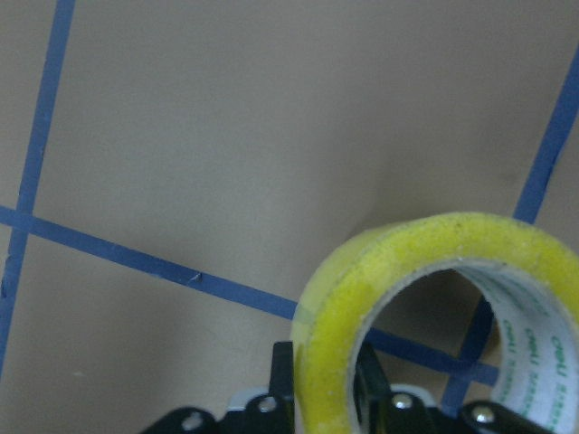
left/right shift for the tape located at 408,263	25 mm right
